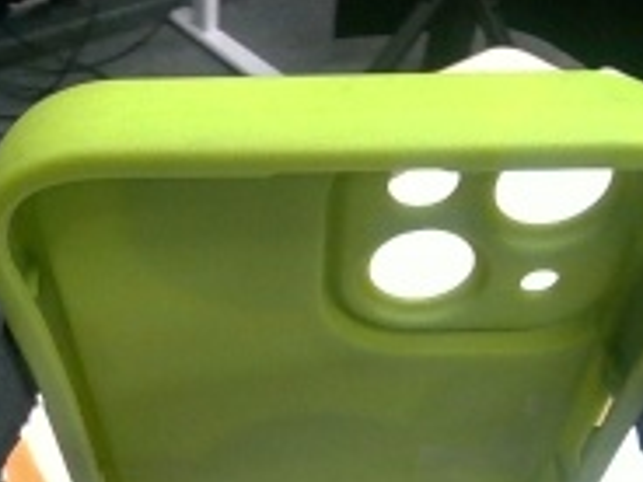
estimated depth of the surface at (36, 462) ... 33.7 cm
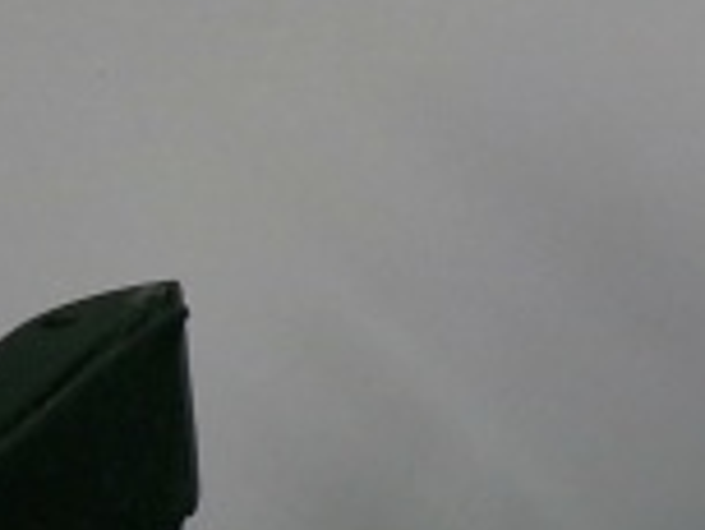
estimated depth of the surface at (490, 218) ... 16.4 cm
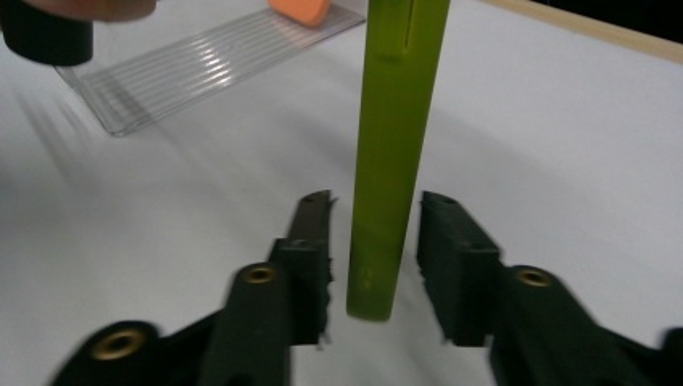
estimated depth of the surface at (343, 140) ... 22.8 cm
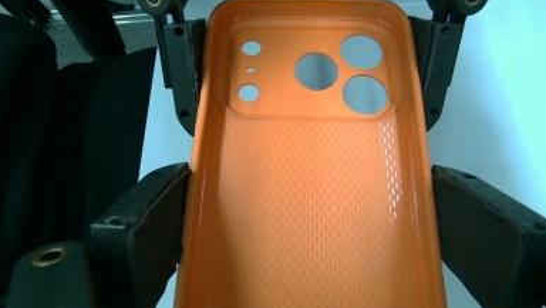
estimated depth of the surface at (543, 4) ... 23.0 cm
